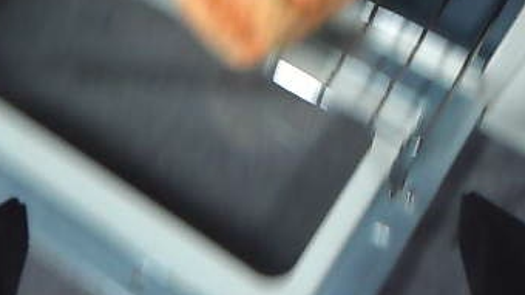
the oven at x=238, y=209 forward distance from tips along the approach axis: 18.8 centimetres
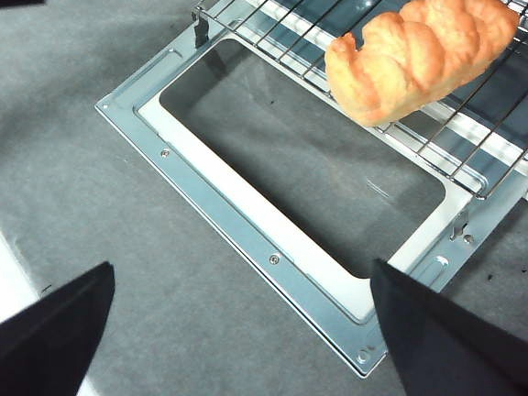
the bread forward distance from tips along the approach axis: 12.4 centimetres
